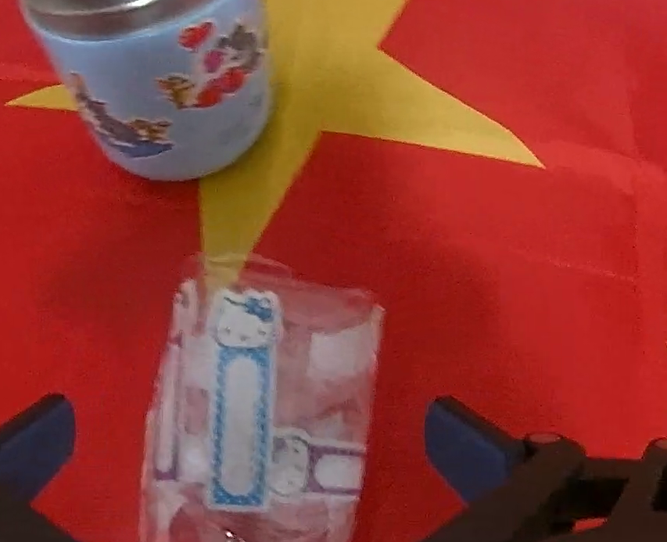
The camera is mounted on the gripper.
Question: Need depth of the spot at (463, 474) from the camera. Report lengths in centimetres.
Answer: 12 centimeters

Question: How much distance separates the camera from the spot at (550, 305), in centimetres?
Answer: 22 centimeters

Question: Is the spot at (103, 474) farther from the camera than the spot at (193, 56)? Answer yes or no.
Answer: Yes

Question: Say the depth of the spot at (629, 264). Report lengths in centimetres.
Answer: 23 centimeters

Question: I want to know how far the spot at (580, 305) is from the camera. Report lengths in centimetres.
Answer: 22 centimeters

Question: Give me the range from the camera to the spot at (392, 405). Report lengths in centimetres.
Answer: 21 centimeters

